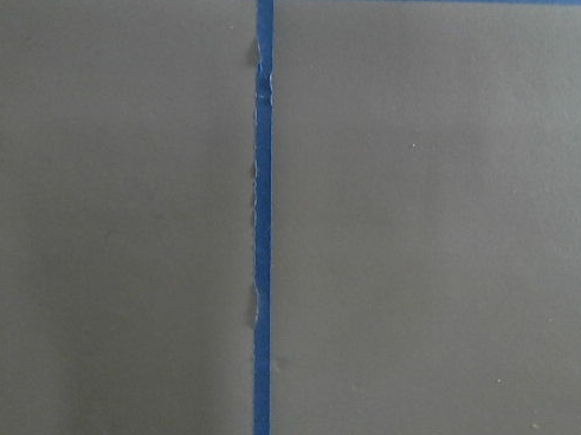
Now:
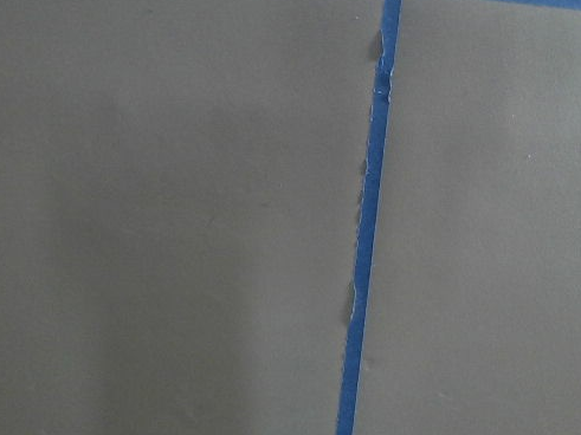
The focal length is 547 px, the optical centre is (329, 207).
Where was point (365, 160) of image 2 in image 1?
[254, 163]
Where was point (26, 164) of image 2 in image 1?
out of view
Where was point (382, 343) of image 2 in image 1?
[290, 342]
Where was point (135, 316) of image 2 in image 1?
[40, 339]
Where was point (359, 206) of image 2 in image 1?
[253, 209]
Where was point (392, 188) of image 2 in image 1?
[284, 188]
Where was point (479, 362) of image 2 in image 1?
[388, 351]
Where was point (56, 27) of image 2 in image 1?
out of view
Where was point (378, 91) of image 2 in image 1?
[259, 96]
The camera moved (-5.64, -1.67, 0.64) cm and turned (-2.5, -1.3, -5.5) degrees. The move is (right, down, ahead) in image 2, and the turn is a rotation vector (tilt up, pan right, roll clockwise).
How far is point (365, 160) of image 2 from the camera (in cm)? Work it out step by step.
In image 1: (254, 163)
Lens distortion: small
With the camera's turn undone = (254, 163) rotated by (2.5, 1.3, 5.5) degrees = (272, 133)
Shift in x = 272 - 365 = -93 px
Pixels from centre = 272 - 329 = -57 px
Depth = (focal length * move right - pixels from centre * move ahead) / shift = (547 * (-5.64) - (-57) * 0.64) / (-93) = (-3085.08 - (-36.48)) / (-93) = -3048.6 / (-93) = 32.8 cm
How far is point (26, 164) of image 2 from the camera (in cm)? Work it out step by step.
In image 1: out of view, so can't triangulate
Depth ~ 32.5 cm
